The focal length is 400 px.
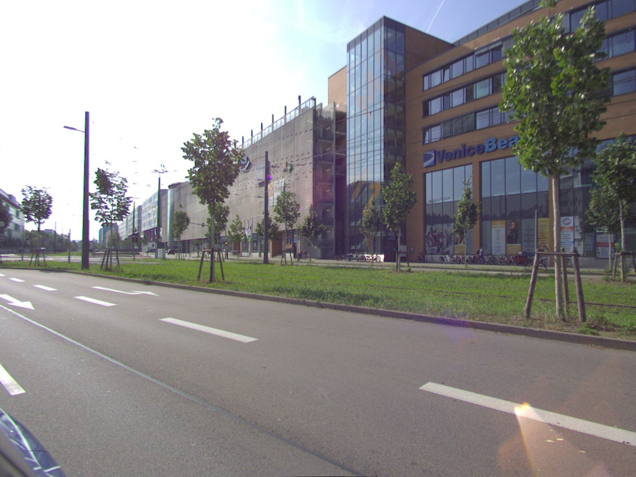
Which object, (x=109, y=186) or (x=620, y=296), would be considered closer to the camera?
(x=620, y=296)

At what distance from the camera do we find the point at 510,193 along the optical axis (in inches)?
1505

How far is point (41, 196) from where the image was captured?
31.1m

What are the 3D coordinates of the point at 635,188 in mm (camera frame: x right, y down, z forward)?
(12922, -1995, 15586)

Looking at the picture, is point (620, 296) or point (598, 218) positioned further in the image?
point (598, 218)

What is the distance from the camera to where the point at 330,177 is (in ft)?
197

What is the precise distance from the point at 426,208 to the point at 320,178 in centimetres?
1933

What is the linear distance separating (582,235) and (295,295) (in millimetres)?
32374

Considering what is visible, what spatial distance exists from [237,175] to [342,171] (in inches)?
1857

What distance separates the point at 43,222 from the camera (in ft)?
102

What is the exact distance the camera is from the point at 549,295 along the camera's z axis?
12632mm

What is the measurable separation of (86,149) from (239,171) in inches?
596

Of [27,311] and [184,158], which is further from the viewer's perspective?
[184,158]

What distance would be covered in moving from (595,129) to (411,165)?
43144 mm

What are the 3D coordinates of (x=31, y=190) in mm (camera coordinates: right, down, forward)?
(-21215, -3500, 30410)

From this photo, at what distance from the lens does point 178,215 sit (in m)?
48.4

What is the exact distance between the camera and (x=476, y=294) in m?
13.1

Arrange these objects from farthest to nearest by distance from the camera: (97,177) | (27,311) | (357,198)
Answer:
(357,198)
(97,177)
(27,311)

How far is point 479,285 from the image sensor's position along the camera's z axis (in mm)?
16232

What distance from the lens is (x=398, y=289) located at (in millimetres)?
15036

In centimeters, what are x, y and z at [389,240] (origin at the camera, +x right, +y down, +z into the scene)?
(873, 23, 4791)

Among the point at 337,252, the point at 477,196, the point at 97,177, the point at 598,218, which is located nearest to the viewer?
the point at 97,177

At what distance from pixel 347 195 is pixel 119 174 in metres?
40.5
